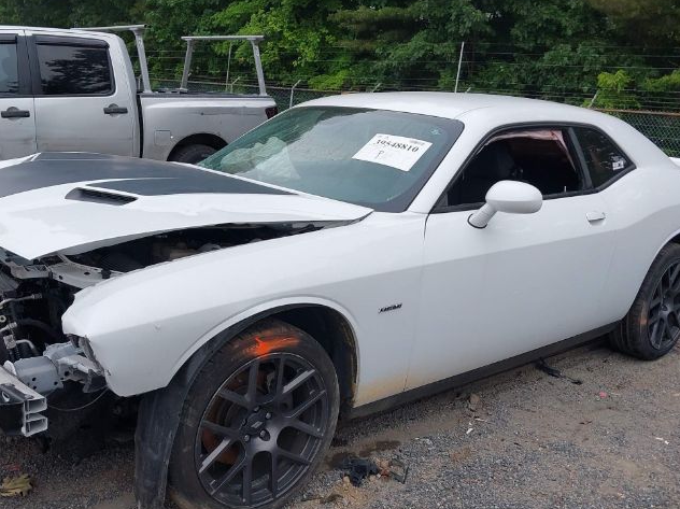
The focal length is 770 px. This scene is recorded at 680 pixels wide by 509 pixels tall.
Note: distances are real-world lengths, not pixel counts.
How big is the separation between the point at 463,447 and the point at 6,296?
222 centimetres

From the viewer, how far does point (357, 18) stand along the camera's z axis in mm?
17152

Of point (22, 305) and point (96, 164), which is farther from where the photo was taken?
point (96, 164)

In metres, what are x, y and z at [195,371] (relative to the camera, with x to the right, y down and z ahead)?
(-0.52, 0.42, 2.71)

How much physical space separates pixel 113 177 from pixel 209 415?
4.21 feet

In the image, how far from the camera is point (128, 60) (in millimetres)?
7733

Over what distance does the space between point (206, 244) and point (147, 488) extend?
1.11m

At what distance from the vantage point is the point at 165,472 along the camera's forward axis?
2.72 meters

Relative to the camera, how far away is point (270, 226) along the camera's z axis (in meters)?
3.29

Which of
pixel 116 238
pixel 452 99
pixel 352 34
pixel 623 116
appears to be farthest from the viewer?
pixel 352 34

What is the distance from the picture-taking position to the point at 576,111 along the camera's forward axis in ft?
15.1

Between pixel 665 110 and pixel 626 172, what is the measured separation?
33.4ft

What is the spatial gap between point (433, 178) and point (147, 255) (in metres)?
1.34

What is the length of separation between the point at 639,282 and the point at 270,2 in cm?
1729

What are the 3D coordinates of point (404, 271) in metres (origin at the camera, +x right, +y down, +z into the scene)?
(0.27, 0.07, 3.28)

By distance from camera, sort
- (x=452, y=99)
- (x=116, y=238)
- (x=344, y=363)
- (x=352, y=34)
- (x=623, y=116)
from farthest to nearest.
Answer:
(x=352, y=34) > (x=623, y=116) > (x=452, y=99) > (x=344, y=363) > (x=116, y=238)

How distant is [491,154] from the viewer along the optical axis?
3958 mm

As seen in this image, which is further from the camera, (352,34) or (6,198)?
(352,34)

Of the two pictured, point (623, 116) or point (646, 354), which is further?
point (623, 116)

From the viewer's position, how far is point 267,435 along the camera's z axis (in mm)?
3017

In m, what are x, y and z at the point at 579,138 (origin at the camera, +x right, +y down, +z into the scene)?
(1.36, -0.66, 4.46)

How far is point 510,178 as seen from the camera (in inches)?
162

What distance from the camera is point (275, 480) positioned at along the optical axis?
307 cm
